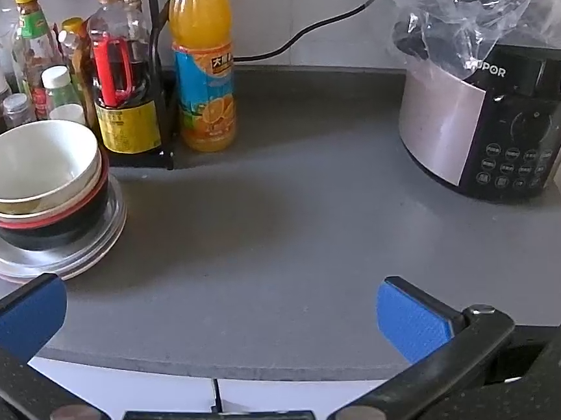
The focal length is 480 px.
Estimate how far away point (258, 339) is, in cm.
50.0
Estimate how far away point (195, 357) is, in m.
0.49
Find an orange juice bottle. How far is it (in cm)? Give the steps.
Location: (203, 58)
Edge pixels: (174, 53), (231, 50)
Size in the image = √((231 - 174)² + (53 - 50)²) = 57 px
Physical size ≈ 7.4 cm
Distance from the camera = focal length · physical size / size in the image = 480 · 7.4 / 57 = 62.3 cm
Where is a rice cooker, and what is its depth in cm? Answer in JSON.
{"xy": [498, 116], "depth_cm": 47.2}
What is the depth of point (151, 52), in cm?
57.8
